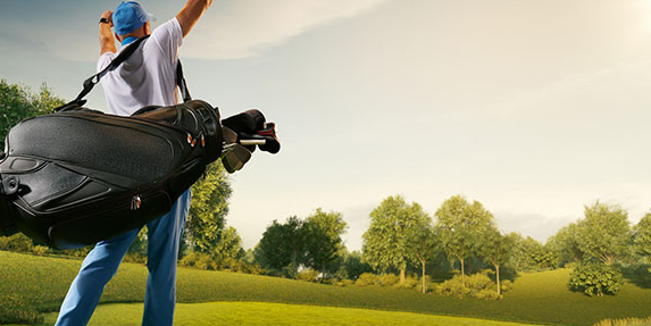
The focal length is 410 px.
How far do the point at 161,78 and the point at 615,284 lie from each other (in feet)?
130

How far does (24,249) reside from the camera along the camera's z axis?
2596 centimetres

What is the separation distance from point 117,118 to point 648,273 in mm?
50749

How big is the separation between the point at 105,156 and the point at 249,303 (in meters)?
13.2

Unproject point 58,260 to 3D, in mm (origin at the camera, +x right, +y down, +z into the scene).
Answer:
(-12211, 4455, 17542)

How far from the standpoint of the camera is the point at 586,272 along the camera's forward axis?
3372 centimetres

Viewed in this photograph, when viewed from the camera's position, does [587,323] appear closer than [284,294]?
No

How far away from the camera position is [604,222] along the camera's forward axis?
52379 millimetres

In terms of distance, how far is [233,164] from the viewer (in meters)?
2.42

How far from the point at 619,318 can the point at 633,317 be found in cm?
106

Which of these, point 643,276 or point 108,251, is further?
point 643,276

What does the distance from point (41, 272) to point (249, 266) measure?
23.0 m

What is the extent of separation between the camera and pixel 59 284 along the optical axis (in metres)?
11.8

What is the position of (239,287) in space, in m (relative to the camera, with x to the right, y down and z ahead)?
(-4.23, 6.03, 19.13)

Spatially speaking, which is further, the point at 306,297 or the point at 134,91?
the point at 306,297

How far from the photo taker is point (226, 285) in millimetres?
19140

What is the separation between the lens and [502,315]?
25085 millimetres

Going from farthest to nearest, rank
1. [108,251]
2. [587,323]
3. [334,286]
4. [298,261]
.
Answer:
[298,261] → [334,286] → [587,323] → [108,251]

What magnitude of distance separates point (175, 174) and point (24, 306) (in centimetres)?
779

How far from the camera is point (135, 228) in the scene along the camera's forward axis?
192 cm

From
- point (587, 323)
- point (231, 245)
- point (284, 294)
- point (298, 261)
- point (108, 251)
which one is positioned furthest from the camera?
point (298, 261)

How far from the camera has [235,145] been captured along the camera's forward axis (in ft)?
7.74

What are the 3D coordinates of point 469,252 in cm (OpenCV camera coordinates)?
(1246, 792, 3639)
